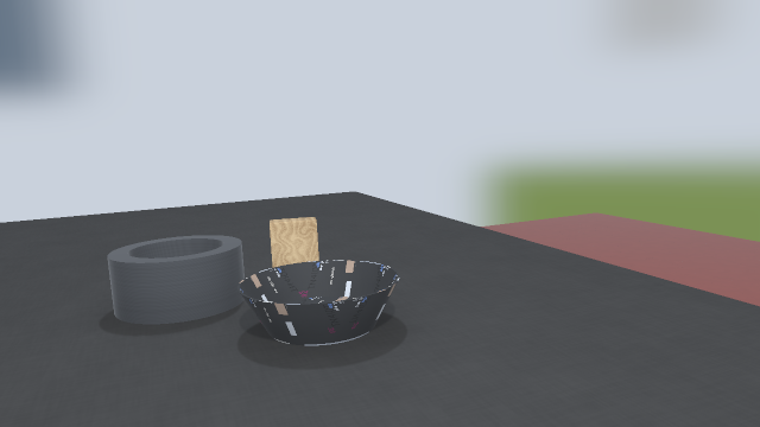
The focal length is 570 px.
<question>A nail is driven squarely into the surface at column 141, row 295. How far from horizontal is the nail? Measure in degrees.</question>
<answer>Roughly 0 deg</answer>
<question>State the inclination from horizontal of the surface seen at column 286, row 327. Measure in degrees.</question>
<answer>Roughly 61 deg</answer>
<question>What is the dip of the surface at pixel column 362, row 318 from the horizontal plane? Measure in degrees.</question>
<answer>Roughly 61 deg</answer>
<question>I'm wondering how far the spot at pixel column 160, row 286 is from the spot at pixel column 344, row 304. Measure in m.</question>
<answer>Roughly 0.16 metres</answer>
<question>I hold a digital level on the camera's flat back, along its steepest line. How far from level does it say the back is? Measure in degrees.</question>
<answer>Roughly 81 deg</answer>
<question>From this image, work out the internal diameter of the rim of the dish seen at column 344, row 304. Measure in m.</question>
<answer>Roughly 0.11 metres</answer>
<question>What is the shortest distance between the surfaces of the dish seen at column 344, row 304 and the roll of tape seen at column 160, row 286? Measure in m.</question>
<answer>Roughly 0.03 metres</answer>
